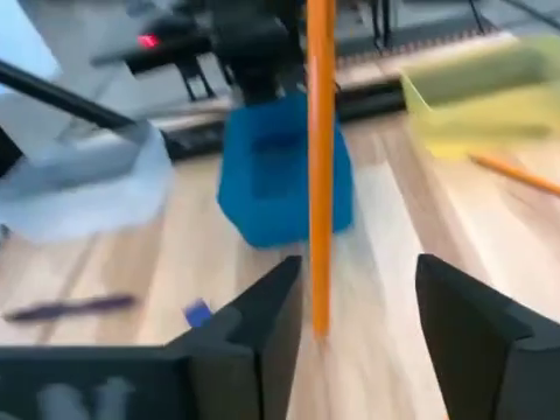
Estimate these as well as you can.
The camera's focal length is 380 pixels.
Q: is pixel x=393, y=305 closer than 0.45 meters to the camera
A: Yes.
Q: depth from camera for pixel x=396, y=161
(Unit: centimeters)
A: 42.5
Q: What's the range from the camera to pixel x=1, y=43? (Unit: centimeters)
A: 340.8
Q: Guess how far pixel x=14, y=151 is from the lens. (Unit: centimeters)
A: 54.8
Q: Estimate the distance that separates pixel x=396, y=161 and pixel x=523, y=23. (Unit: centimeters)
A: 278.5
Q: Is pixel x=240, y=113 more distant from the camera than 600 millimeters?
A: No.
